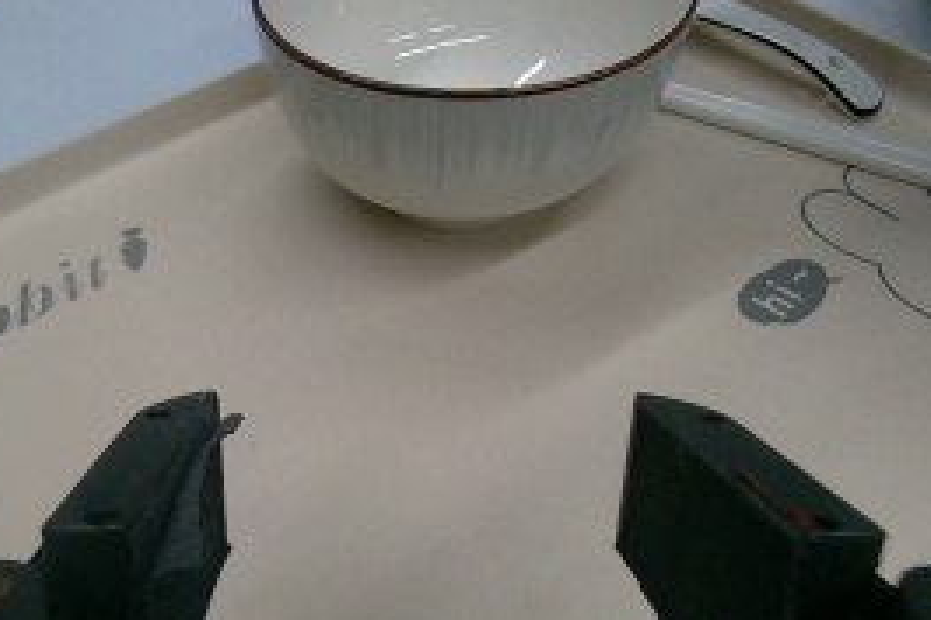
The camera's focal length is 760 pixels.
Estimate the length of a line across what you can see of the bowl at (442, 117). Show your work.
Physical size ≈ 12.7 cm
Opposite edges: (285, 110), (656, 110)
Apparent size = 656 - 285 = 371 px
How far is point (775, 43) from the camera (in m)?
0.330
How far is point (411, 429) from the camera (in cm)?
24.8
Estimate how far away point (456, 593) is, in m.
0.217
